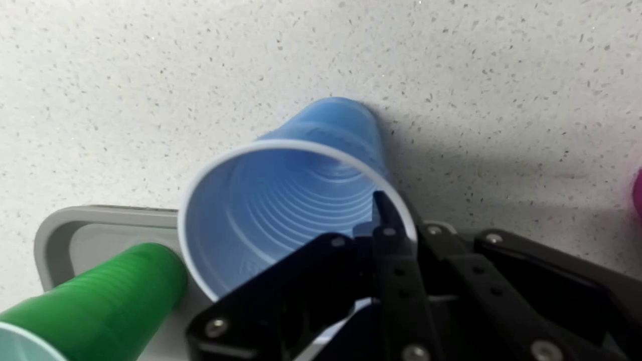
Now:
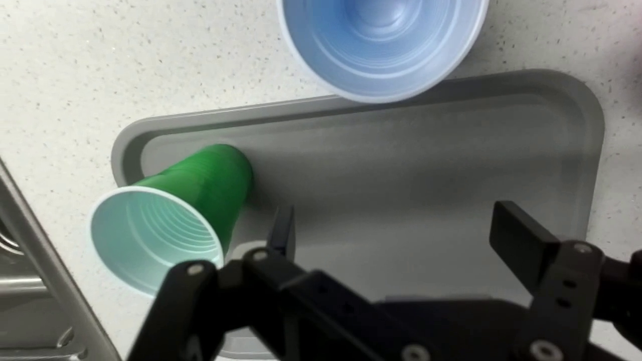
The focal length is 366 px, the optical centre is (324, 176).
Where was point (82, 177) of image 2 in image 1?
[6, 250]
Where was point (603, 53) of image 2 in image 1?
[580, 224]
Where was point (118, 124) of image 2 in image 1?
[53, 203]
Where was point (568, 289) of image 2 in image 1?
on the gripper
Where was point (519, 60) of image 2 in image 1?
[487, 215]
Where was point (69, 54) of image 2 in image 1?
[12, 126]
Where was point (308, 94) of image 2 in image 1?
hidden
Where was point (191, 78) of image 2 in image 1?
[134, 171]
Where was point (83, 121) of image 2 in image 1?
[16, 194]
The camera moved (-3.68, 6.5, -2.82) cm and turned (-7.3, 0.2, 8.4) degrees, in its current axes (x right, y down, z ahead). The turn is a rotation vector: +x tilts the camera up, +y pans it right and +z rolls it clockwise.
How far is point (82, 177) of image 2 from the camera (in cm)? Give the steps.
Match in image 1: (6, 250)
Lens distortion: small
Corrected for the turn = (6, 250) rotated by (7.3, -0.2, -8.4) degrees = (22, 247)
Parallax in y = 247 − 177 = 70 px
Pixels from centre = 247 − 176 = 71 px
Depth = (focal length × move down − pixels from centre × move ahead) / parallax = (366 × 6.5 − 71 × (-2.82)) / 70 = (2379 − (-200.22)) / 70 = 2579.22 / 70 = 36.8 cm
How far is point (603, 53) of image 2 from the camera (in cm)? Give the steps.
Match in image 1: (580, 224)
Lens distortion: small
Corrected for the turn = (580, 224) rotated by (7.3, -0.2, -8.4) degrees = (578, 140)
Parallax in y = 140 − 53 = 87 px
Pixels from centre = 140 − 176 = -36 px
Depth = (focal length × move down − pixels from centre × move ahead) / parallax = (366 × 6.5 − (-36) × (-2.82)) / 87 = (2379 − 101.52) / 87 = 2277.48 / 87 = 26.2 cm
